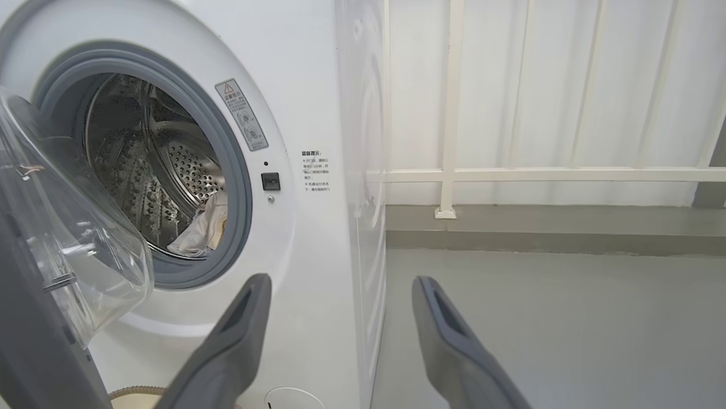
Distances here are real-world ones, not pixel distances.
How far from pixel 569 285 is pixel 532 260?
14.5cm

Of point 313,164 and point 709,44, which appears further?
point 709,44

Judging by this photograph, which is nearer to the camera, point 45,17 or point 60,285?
point 60,285

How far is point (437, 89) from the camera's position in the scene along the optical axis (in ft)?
3.635

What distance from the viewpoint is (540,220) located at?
3.944 feet

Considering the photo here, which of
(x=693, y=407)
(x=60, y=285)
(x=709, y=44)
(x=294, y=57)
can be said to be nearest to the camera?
(x=60, y=285)

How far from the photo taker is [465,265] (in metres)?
1.100

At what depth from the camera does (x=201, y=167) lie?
718 mm

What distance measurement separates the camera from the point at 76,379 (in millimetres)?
197

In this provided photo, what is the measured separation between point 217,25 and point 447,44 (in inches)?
34.02

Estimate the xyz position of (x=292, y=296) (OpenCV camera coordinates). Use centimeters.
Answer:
(-8.8, 11.6, 43.6)

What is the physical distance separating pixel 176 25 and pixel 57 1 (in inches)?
5.39

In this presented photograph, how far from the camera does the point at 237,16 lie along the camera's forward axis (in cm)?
32.9

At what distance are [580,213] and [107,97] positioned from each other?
4.378ft

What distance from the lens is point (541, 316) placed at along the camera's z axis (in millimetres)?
850

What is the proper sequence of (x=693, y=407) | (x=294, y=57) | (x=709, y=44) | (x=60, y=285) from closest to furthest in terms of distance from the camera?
1. (x=60, y=285)
2. (x=294, y=57)
3. (x=693, y=407)
4. (x=709, y=44)

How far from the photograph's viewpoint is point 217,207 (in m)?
0.591

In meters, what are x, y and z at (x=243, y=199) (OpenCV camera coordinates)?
(-0.141, -0.005, 0.412)

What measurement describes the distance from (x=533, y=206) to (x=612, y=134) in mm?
312

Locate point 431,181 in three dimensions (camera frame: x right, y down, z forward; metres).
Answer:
(0.220, -0.072, 1.182)

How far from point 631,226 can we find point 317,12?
3.961 ft

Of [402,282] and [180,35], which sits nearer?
[180,35]

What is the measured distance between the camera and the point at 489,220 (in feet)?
3.994
